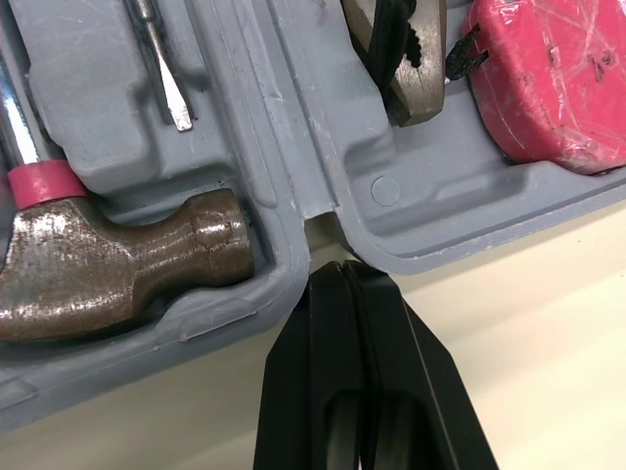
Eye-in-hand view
Of pixel x=205, y=215 and pixel x=551, y=393, which has the smaller depth?
Pixel x=205, y=215 is the nearer one.
What depth does the camera see pixel x=177, y=57 at?
0.082 meters or so.
How far off is pixel x=168, y=75 from whoever took this picture?
Its depth is about 0.083 meters.
Looking at this photo, what's the depth of pixel x=148, y=190?
Estimated at 0.084 meters.
Find the distance between pixel x=458, y=247 and the camera.
Maybe 0.090 meters.
Guess how far pixel x=283, y=188 is from the lens.
Somewhere near 0.082 meters.
